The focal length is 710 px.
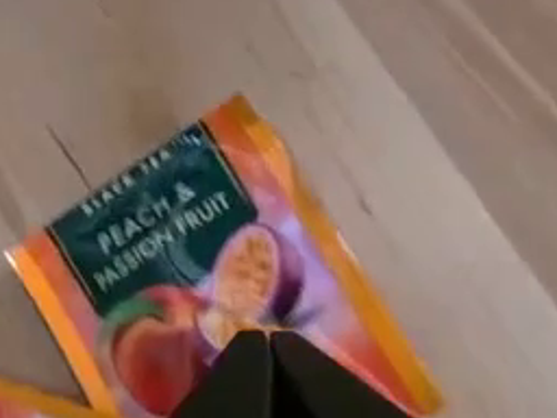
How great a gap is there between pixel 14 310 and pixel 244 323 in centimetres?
5.7

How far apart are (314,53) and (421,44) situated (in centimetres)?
2.3

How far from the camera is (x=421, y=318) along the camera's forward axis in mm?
143

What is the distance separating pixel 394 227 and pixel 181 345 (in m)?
0.05

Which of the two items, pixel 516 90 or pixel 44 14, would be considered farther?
pixel 44 14

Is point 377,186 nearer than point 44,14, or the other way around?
point 377,186

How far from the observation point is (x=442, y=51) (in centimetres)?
15.2

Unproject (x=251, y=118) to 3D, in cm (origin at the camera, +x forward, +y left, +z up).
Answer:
(15.7, 0.6, 2.0)

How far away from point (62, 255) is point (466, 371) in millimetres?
90

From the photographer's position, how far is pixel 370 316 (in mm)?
144

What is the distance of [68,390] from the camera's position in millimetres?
154

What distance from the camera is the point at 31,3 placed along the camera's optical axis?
0.17m

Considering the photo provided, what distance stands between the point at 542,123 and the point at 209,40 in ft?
0.24

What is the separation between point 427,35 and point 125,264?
0.08 metres

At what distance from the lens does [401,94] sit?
0.15 m

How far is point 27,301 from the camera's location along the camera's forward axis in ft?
0.53

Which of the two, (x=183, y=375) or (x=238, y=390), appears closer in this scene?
(x=238, y=390)

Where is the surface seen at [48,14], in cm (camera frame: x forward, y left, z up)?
(17.3, 5.8, 4.9)

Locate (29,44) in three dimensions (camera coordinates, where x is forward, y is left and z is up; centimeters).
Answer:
(17.2, 6.2, 4.1)

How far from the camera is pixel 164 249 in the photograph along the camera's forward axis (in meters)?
0.15

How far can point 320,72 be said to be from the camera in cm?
15.6

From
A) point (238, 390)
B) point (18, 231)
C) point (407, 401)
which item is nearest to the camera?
point (238, 390)

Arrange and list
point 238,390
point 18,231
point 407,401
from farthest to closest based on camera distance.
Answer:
1. point 18,231
2. point 407,401
3. point 238,390
